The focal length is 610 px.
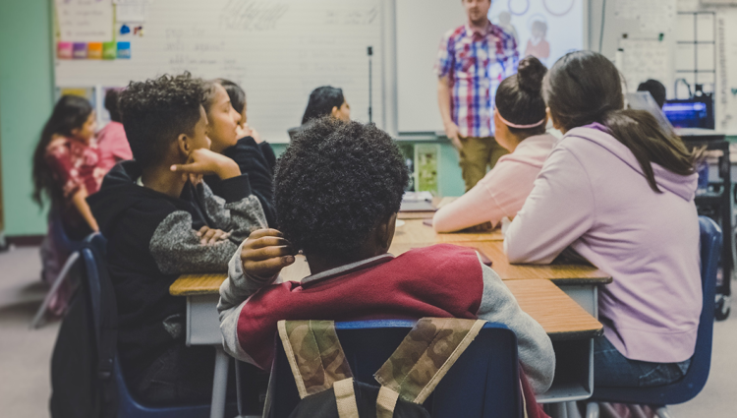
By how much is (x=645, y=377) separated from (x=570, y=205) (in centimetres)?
43

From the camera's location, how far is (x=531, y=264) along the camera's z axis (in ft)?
5.02

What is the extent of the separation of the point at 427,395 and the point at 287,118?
4.11m

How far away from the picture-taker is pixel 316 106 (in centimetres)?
277

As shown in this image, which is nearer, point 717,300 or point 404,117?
point 717,300

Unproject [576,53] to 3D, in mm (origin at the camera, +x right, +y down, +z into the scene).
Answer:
(527, -393, 1556)

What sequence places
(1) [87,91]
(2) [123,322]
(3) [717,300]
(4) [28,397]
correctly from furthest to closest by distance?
(1) [87,91] → (3) [717,300] → (4) [28,397] → (2) [123,322]

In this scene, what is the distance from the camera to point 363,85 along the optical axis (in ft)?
15.2

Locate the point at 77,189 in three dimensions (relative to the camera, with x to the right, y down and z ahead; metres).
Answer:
(-1.55, -0.10, 3.27)

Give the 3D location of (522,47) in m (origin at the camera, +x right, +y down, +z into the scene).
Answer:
(1.14, -1.19, 4.54)

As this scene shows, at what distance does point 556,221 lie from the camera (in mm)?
1458

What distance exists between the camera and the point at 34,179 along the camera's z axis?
3.35 meters

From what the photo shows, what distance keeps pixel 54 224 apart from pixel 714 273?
306 cm

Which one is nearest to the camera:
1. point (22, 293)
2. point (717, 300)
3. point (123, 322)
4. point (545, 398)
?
point (545, 398)

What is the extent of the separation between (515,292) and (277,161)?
620 mm

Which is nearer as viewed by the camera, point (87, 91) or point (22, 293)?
point (22, 293)

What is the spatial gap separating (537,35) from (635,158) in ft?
11.2

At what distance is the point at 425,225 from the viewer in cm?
209

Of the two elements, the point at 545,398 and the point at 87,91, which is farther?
the point at 87,91

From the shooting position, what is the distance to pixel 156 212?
1427 mm

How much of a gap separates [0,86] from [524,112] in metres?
4.81

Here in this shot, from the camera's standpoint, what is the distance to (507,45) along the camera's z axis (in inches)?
159

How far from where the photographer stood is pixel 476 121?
13.3 feet
